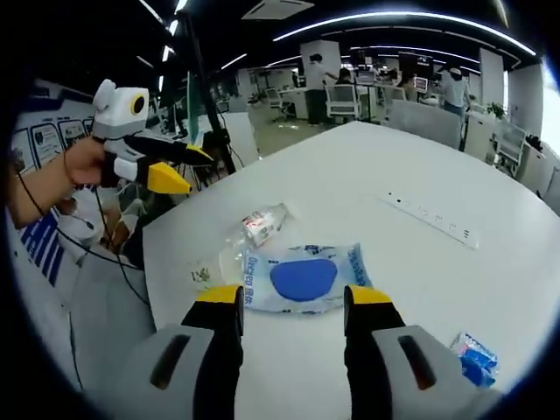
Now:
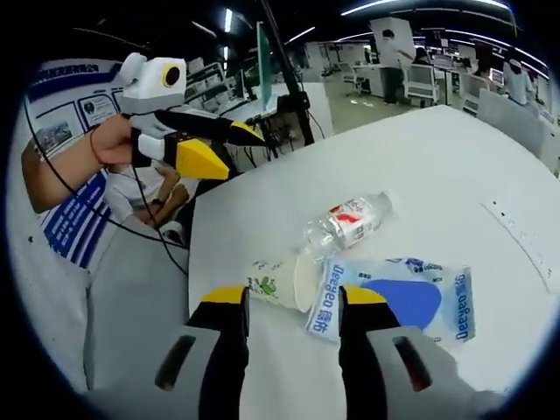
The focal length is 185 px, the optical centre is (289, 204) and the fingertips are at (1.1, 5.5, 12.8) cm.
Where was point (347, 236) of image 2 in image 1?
[256, 237]
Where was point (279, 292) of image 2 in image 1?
[211, 278]
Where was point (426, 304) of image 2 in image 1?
[324, 274]
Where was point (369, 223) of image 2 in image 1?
[271, 225]
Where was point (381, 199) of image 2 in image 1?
[282, 207]
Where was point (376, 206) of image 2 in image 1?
[277, 212]
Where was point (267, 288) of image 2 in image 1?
[204, 276]
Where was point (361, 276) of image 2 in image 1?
[270, 263]
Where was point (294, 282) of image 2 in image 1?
[221, 272]
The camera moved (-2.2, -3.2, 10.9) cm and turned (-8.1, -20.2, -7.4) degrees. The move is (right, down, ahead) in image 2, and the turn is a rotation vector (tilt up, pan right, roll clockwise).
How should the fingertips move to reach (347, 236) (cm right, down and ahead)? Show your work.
Same point in image 1: (256, 237)
Lens distortion: too large to triangulate
Estimated depth ≈ 23.0 cm
Right of the camera ≈ 7.6 cm
Down from the camera ≈ 4.2 cm
From the fingertips = (right, down, depth) − fingertips = (7.6, 4.2, 23.0) − (1.1, 5.5, 12.8) = (6.5, -1.3, 10.2) cm
Between the fingers? no
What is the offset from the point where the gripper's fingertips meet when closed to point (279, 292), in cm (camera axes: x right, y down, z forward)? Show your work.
Same point in image 1: (211, 278)
Lens distortion: noticeable, but triangulation still works here
With the camera's turn undone = (211, 278) rotated by (8.1, 20.2, 7.4) degrees = (276, 239)
Disparity in y = 239 − 292 = -53 px
Pixels from centre = 239 − 204 = 35 px
Depth = (focal length × move down − pixels from centre × move ahead) ÷ disparity = (185 × (-3.2) − 35 × 10.9) ÷ (-53) = (-592 − 381.5) ÷ (-53) = -973.5 ÷ (-53) = 18.4 cm
Right of the camera ≈ -1.1 cm
Down from the camera ≈ 9.5 cm
From the fingertips = (right, down, depth) − fingertips = (-1.1, 9.5, 18.4) − (1.1, 5.5, 12.8) = (-2.2, 4.0, 5.6) cm
Between the fingers? no
